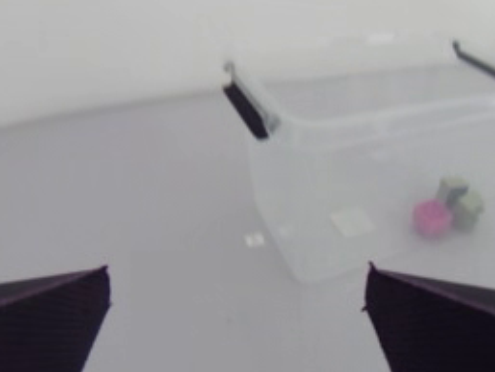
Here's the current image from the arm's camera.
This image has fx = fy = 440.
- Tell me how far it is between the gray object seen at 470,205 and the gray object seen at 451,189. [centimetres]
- 5.8 cm
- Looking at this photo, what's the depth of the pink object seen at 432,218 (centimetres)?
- 39.9 cm
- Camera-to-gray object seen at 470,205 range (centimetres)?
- 41.3 cm
